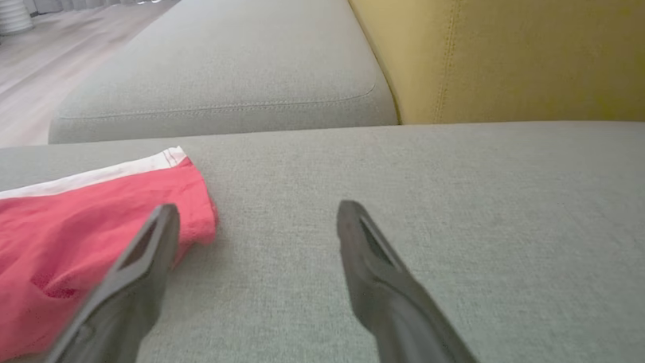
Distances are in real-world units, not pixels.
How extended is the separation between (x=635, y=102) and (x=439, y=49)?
0.234m

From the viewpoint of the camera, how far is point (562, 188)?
307 mm

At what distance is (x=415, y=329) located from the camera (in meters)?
0.075

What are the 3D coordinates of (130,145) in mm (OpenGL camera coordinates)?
(-203, 39, -391)

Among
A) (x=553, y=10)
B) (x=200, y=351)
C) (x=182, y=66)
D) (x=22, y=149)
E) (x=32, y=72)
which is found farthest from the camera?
(x=32, y=72)

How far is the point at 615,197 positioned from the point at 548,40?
235 millimetres

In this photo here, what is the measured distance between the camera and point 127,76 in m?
0.613

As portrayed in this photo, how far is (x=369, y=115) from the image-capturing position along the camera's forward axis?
0.586 meters

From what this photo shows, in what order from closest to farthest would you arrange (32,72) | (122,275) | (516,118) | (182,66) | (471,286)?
(122,275), (471,286), (516,118), (182,66), (32,72)

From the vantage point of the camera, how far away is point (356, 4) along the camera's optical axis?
1.114 metres

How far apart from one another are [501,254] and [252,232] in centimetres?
15.0

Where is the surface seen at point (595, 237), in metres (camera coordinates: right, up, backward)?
(0.162, -0.034, -0.262)

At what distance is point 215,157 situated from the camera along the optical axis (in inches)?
13.94

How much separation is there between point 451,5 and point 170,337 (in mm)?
449

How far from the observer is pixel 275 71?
600 millimetres

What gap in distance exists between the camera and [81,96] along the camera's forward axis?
583mm

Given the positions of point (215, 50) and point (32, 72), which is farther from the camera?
point (32, 72)

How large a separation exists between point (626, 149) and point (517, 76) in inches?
6.13

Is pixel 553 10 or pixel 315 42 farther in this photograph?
pixel 315 42

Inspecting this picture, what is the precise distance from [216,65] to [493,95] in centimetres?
39.9

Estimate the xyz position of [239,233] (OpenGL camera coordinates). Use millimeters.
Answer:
(-56, -35, -258)

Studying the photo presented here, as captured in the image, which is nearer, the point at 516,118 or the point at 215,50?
the point at 516,118

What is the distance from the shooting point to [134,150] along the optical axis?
1.237 ft
